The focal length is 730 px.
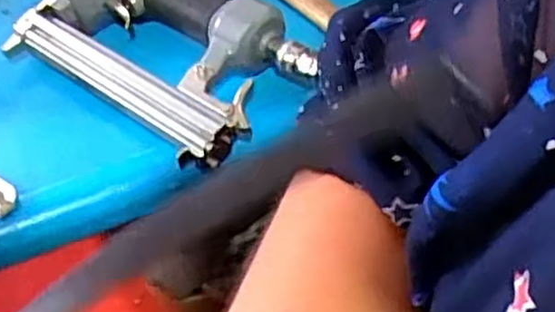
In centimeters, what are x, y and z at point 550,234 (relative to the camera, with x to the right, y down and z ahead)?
(7.4, 2.1, 21.3)

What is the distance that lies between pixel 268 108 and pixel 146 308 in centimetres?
56.0

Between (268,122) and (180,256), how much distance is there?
0.42 m

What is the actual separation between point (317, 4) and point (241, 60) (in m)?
0.10

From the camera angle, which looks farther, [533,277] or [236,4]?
[236,4]

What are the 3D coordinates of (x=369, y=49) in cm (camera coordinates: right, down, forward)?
(4.1, -4.8, 33.6)

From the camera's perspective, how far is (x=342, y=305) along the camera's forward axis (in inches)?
11.26

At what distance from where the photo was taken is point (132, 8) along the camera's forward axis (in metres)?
0.59

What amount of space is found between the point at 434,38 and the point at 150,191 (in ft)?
0.84

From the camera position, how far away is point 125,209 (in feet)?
1.64

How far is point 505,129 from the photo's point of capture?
8.89 inches

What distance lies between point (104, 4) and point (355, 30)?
31.1 centimetres

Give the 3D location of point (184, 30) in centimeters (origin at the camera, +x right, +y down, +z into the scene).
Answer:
(-8.0, -10.7, 61.2)

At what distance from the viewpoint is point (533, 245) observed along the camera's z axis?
218 mm

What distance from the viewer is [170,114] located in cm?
49.4

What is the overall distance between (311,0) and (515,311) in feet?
1.42

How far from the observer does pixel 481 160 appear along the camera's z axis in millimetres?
233

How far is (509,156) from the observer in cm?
22.7

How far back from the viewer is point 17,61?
58.0 centimetres
